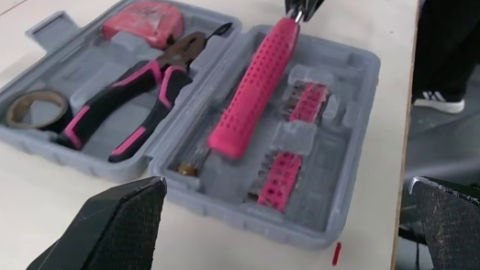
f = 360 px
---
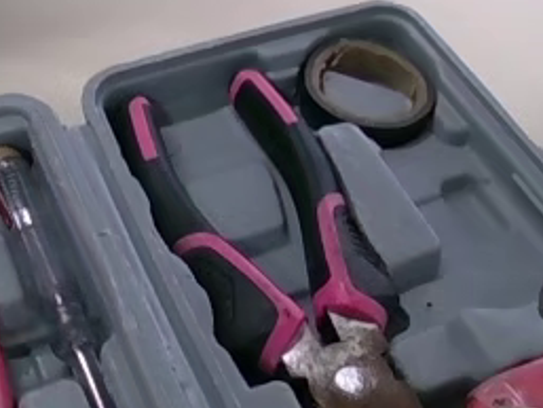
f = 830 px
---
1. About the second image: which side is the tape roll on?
right
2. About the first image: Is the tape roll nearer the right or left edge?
left
